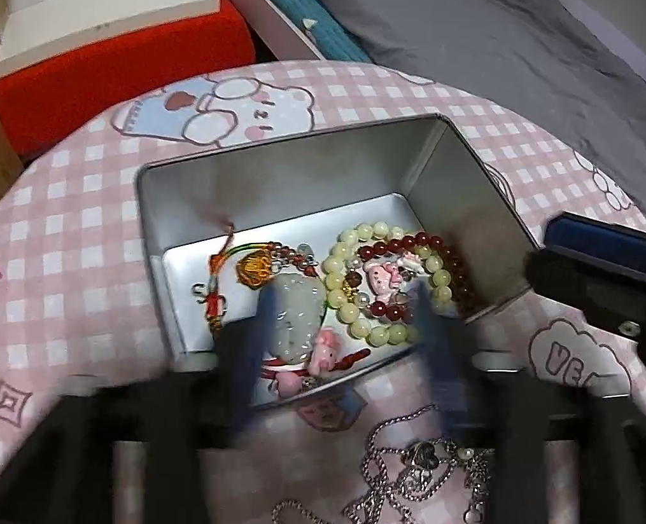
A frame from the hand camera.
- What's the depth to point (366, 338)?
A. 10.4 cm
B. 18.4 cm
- B. 18.4 cm
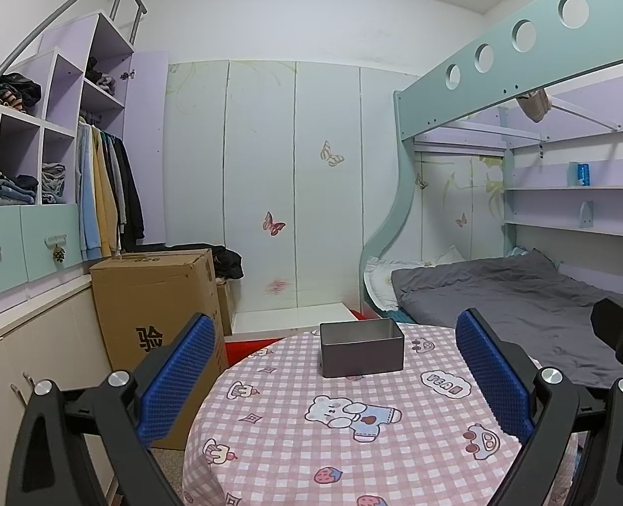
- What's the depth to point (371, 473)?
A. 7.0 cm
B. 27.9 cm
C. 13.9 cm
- B. 27.9 cm
